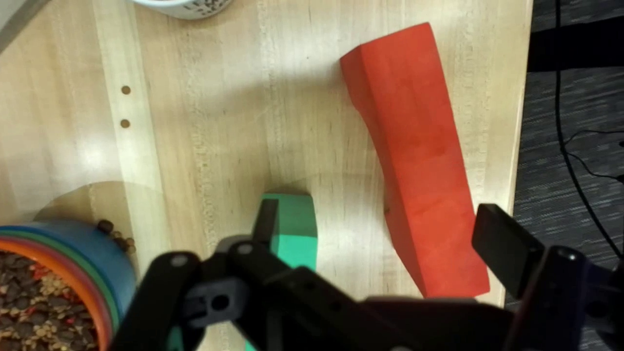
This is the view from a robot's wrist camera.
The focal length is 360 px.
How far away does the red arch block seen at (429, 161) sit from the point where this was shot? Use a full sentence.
Measured from the camera, the red arch block seen at (429, 161) is 7.2 in away.
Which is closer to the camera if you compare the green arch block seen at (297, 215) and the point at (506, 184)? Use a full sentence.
Of the green arch block seen at (297, 215) and the point at (506, 184), the one in front from the camera's view is the green arch block seen at (297, 215).
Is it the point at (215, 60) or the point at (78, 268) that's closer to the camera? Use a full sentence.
Weighing the point at (215, 60) against the point at (78, 268) for camera distance, the nearer is the point at (78, 268).
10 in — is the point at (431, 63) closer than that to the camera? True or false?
True
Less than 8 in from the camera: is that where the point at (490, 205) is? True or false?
True
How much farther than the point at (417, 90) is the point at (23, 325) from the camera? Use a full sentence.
Along the optical axis, the point at (23, 325) is offset behind the point at (417, 90) by 2.5 in.
